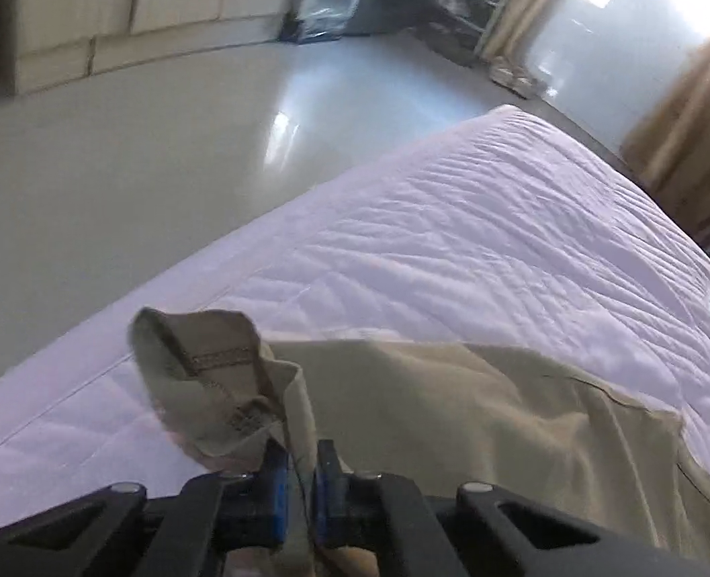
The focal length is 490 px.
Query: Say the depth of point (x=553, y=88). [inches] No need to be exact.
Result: around 101 in
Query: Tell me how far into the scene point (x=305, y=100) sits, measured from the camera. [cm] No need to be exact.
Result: around 153 cm
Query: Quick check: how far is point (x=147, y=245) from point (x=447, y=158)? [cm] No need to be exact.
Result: around 66 cm
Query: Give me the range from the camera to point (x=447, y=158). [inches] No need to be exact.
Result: around 16 in
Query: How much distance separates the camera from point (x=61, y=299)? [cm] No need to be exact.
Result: around 74 cm
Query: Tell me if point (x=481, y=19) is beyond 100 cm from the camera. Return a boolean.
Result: true
